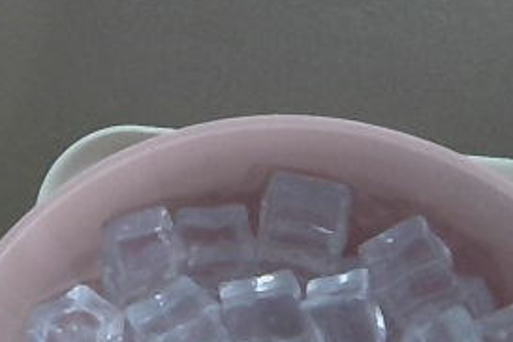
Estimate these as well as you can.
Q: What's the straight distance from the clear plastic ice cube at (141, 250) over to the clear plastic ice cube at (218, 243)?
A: 2.4cm
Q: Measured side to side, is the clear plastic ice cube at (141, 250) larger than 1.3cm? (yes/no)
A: yes
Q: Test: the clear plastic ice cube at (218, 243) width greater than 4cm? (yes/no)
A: no
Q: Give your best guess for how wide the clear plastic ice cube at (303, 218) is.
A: 2.7cm
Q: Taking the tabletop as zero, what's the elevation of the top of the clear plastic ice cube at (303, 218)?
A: 6.4cm
